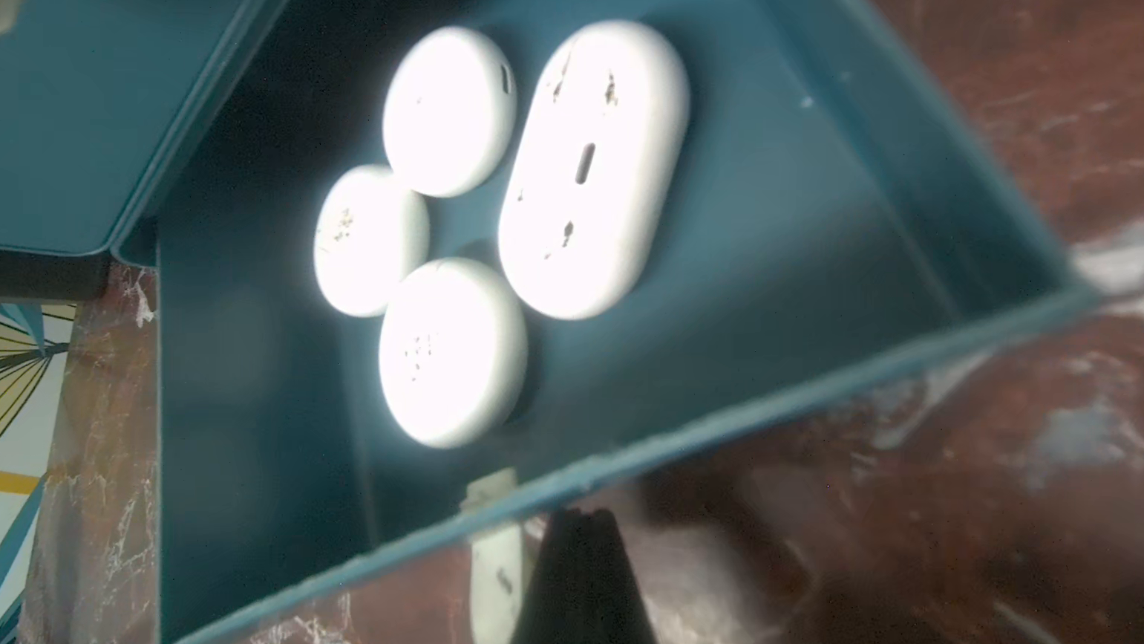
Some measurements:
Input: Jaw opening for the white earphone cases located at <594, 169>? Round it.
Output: Just about 4 centimeters.
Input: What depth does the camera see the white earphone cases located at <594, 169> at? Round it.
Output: 11 centimeters from the camera.
